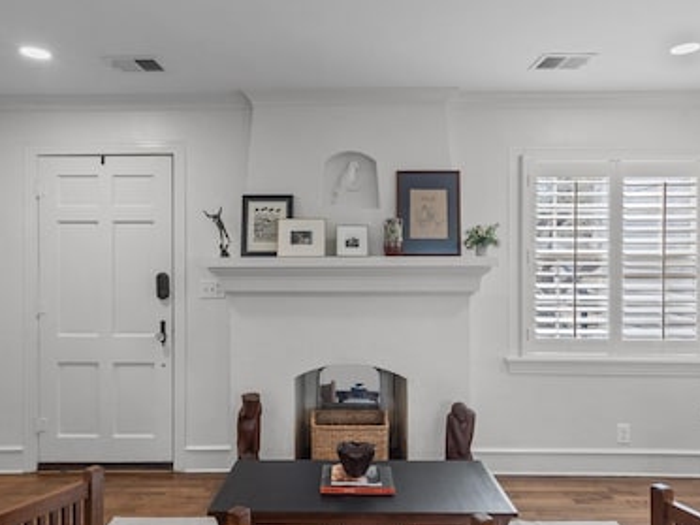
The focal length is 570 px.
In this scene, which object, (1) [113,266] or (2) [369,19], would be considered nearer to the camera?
(2) [369,19]

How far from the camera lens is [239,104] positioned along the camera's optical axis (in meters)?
3.76

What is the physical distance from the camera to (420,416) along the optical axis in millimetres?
3607

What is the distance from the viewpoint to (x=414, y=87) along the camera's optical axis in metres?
3.52

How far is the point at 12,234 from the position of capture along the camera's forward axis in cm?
382

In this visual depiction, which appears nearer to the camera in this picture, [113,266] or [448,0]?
[448,0]

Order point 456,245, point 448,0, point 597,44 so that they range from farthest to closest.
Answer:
point 456,245 → point 597,44 → point 448,0

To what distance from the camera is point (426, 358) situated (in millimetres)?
3615

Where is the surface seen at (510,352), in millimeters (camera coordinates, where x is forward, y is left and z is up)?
(3799, -1056, -586)

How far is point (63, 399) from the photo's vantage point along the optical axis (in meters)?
3.86

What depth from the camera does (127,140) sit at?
3.79m

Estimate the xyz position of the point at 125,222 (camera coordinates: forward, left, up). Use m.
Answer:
(3.81, 1.51, 0.27)

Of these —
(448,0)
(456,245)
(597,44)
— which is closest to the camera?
(448,0)

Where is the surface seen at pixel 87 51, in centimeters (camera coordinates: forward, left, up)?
(287, 135, 109)

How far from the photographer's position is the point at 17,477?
3.80 meters

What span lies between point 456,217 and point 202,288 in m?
1.73

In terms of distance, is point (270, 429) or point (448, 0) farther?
point (270, 429)

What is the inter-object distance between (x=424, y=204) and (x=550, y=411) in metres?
1.59

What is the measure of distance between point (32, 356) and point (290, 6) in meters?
2.94

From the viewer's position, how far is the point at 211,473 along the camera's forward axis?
384 centimetres

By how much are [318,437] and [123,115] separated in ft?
8.06

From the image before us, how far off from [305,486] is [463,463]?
757 mm

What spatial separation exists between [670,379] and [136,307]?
11.6 feet
